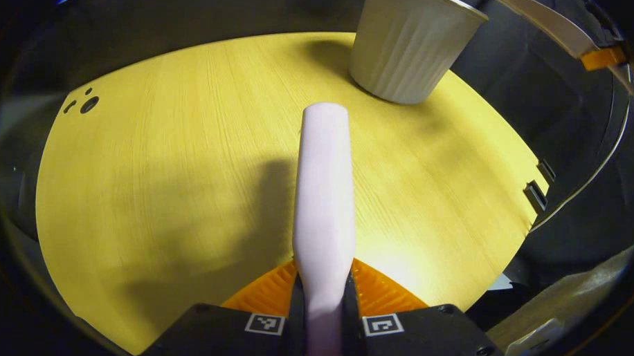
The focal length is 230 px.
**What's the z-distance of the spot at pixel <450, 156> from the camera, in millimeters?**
I'd estimate 292 mm.

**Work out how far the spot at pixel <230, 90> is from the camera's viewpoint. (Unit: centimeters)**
It's about 27.7 cm away.

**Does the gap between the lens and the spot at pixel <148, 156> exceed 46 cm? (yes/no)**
no

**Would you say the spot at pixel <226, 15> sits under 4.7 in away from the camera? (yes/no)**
no

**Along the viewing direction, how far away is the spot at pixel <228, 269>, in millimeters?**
Depth: 171 mm.

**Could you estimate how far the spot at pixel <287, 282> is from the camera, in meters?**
Roughly 0.108 m.

